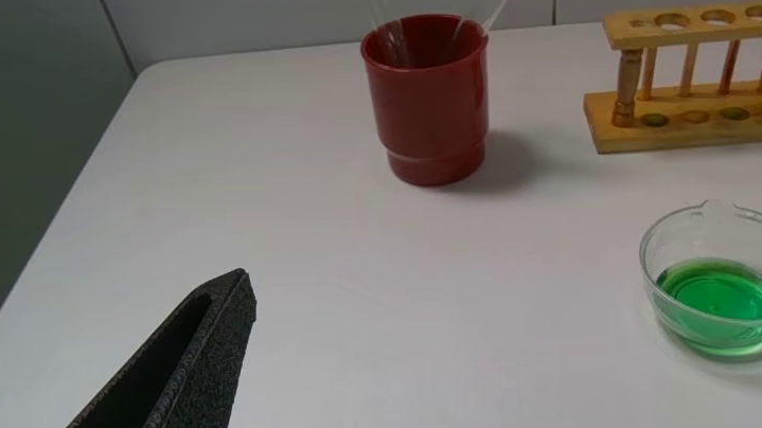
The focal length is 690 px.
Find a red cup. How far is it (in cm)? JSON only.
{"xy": [429, 93], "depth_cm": 43.3}
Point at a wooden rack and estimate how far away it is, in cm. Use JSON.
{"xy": [645, 118], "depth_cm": 50.0}
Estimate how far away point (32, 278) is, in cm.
44.5
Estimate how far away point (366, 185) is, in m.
0.48
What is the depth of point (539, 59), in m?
0.58
